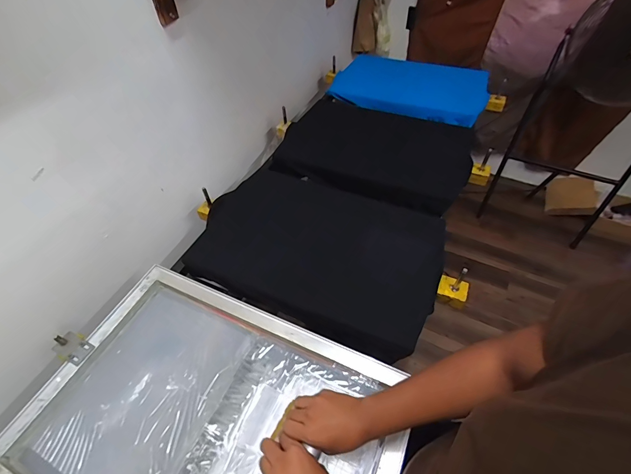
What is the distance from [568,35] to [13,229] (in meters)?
2.125

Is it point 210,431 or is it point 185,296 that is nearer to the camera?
point 210,431

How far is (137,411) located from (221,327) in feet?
0.700

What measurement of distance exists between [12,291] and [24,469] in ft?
1.174

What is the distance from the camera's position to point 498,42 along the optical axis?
5.777 ft

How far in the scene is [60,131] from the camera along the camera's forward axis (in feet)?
2.361

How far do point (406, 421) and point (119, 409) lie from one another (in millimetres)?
539

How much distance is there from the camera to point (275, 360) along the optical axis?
0.679m

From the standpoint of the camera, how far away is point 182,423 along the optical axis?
614mm

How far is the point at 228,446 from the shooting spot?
23.14 inches

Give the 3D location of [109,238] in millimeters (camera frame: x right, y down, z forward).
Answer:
(-540, 4, 860)

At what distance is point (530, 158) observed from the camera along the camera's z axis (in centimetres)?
224.3

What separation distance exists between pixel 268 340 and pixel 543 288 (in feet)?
5.584

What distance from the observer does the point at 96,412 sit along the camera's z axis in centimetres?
63.1

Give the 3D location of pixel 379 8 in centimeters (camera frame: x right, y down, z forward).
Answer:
(33.8, -120.0, 172.5)

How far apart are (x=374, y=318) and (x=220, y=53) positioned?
120.3cm

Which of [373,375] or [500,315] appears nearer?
[373,375]

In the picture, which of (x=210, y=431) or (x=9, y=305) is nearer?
(x=210, y=431)

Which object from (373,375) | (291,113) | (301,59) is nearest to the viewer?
(373,375)

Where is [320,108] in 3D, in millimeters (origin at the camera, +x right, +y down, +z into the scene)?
(24, -569, 1451)

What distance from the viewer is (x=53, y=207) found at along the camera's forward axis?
2.419 ft

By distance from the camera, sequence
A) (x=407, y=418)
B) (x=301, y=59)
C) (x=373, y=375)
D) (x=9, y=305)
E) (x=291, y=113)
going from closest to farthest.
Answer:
1. (x=407, y=418)
2. (x=373, y=375)
3. (x=9, y=305)
4. (x=301, y=59)
5. (x=291, y=113)

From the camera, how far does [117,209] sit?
2.837 ft
